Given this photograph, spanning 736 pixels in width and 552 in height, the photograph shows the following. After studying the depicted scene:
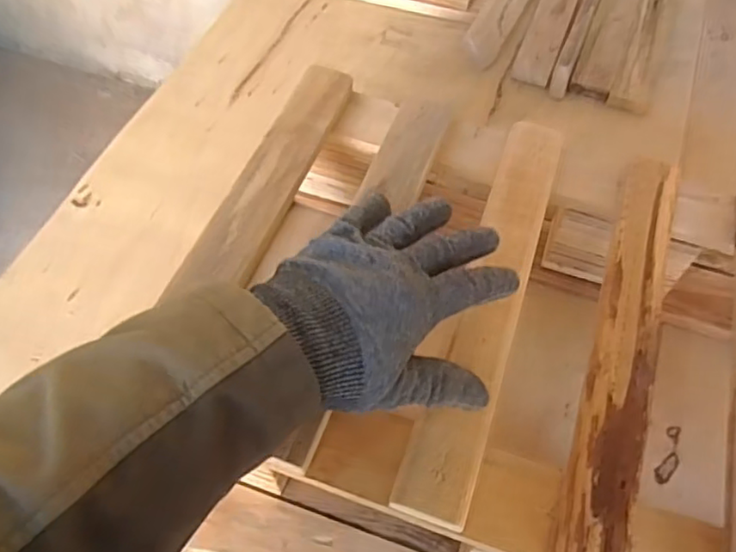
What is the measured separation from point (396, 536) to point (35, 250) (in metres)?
0.444

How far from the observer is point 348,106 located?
0.570 meters

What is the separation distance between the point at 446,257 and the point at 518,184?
153mm

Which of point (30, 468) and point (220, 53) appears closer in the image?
point (30, 468)

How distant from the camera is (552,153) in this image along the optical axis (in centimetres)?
52.8

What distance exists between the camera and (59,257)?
60.8 centimetres

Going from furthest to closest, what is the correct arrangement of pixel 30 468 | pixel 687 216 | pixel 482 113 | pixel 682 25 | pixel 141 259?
1. pixel 682 25
2. pixel 482 113
3. pixel 141 259
4. pixel 687 216
5. pixel 30 468

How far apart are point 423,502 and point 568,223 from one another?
291mm

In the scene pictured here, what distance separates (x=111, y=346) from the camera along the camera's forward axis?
282 millimetres

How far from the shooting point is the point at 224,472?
0.290 metres

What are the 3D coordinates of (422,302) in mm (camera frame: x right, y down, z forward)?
(31, 15, 344)

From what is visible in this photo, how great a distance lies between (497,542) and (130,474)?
9.12 inches

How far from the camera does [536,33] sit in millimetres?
797

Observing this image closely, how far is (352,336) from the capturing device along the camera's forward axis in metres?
0.324

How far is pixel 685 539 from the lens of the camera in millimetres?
380

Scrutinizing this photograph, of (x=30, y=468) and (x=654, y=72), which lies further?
(x=654, y=72)

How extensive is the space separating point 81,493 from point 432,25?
2.468ft

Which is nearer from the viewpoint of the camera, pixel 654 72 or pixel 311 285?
pixel 311 285

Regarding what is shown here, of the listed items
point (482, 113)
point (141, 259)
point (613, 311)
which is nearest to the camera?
point (613, 311)

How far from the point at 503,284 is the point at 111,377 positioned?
233mm

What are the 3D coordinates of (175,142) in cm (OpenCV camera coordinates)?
(-21.9, -15.3, 69.8)

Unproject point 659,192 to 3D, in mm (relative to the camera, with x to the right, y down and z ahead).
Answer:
(246, -71, 508)

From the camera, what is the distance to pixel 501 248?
47.2 centimetres
